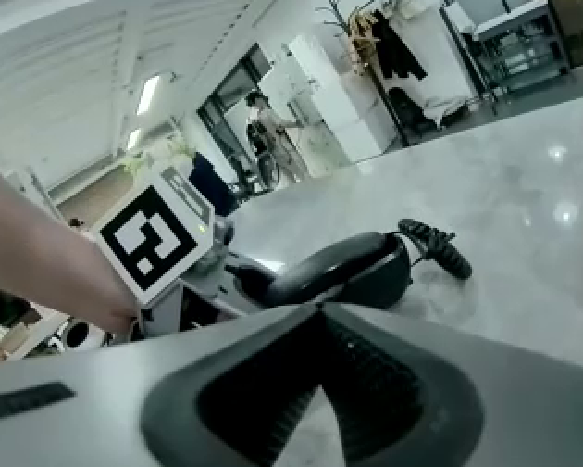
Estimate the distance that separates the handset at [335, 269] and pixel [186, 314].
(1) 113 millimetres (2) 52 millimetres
(1) 113 millimetres
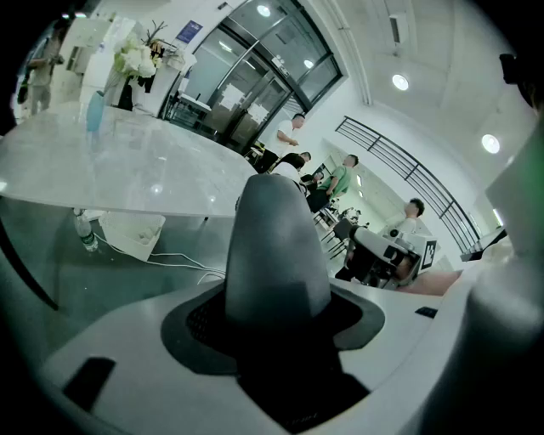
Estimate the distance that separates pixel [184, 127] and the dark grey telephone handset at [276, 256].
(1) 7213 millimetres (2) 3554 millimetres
(2) 3554 millimetres
